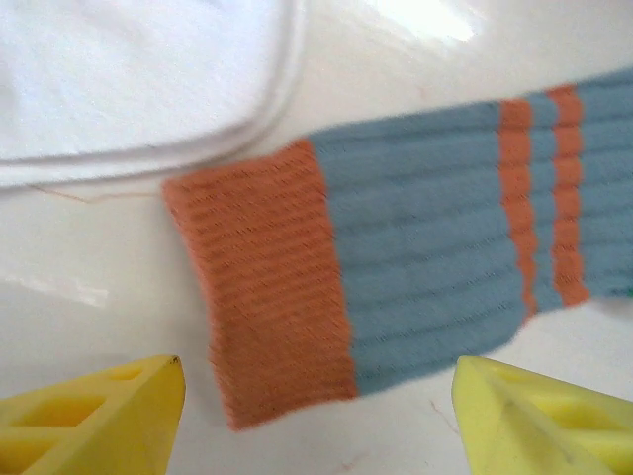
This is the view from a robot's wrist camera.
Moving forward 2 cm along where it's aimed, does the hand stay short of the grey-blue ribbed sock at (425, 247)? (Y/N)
Y

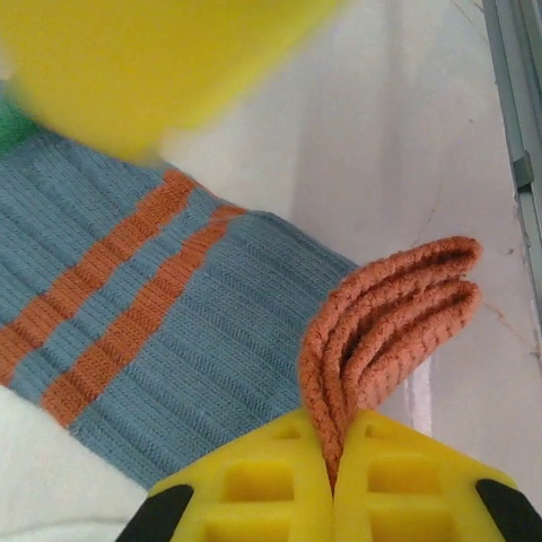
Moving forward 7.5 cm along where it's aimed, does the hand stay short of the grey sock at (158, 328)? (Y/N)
N

